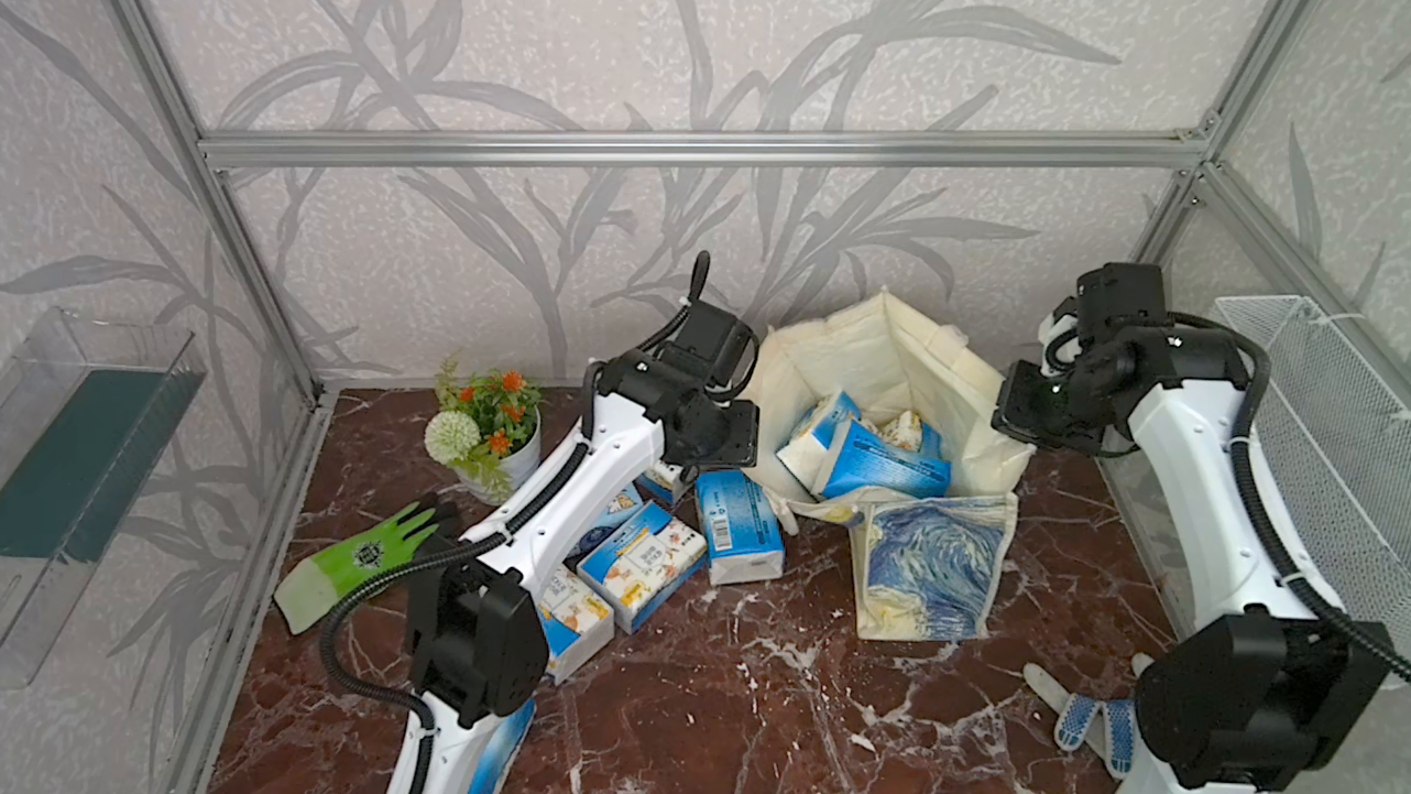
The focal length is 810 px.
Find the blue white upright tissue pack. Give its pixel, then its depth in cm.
(740, 523), 97.4 cm
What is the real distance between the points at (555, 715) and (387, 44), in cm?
76.4
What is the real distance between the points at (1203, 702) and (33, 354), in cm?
95.4
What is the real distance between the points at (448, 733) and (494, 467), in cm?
42.3
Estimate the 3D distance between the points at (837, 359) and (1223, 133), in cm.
50.2
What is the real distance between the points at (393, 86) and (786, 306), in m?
0.588
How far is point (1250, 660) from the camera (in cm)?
46.1
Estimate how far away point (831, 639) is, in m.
0.964
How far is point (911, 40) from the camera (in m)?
0.890
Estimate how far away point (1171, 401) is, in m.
0.562
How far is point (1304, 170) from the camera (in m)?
0.848
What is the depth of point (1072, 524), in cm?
107.5
